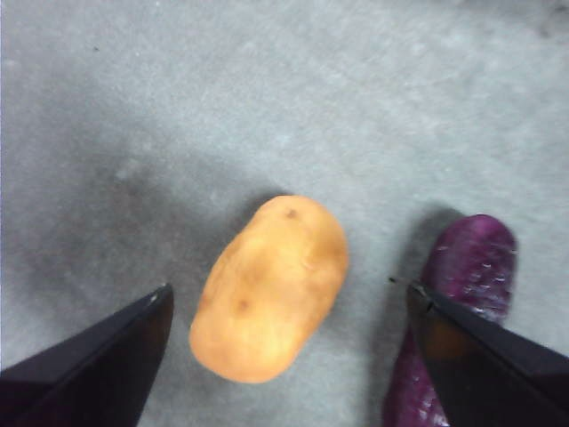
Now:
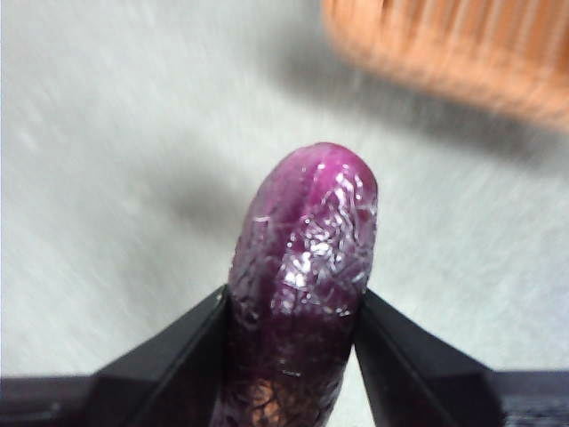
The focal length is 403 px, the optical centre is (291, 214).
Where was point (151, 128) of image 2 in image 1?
[158, 58]
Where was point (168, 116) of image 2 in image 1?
[183, 41]
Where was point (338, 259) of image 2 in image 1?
moved
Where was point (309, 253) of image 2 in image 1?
moved
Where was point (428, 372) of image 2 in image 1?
on the gripper
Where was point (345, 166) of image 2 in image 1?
moved
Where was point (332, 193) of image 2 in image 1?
moved
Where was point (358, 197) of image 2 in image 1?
moved
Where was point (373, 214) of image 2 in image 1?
moved
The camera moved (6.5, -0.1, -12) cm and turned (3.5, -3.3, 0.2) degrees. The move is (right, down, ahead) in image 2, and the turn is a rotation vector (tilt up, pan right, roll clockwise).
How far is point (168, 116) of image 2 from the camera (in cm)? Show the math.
In image 1: (183, 41)
Lens distortion: small
Corrected for the turn = (183, 41) rotated by (-3.5, 3.3, -0.2) degrees = (209, 72)
Disparity in y = 72 - 116 = -44 px
Pixels from centre = 72 - 214 = -142 px
Depth = (focal length * move down - pixels from centre * move ahead) / disparity = (403 * (-0.1) - (-142) * (-12)) / (-44) = (-40.3 - 1704) / (-44) = -1744.3 / (-44) = 39.6 cm
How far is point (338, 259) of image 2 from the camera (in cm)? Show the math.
In image 1: it moved, so can't triangulate
Estimated depth: about 10.1 cm
